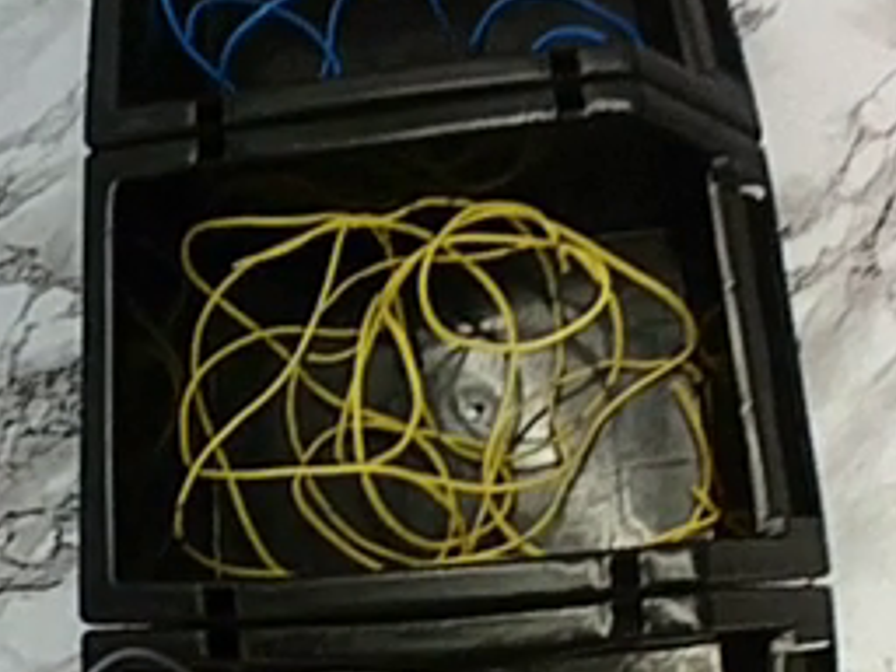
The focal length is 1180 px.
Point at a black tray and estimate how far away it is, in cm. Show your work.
Position in the image: (635, 169)
Opposite edges: (85, 389), (788, 318)
Size in the image = sqrt((788 - 85)**2 + (389 - 318)**2) = 707 px
True size ~ 18.0 cm
Distance from the camera = focal length * true size / size in the image = 1180 * 18.0 / 707 = 30.0 cm
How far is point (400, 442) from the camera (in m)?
0.33
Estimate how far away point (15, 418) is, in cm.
37.2
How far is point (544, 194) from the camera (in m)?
0.31
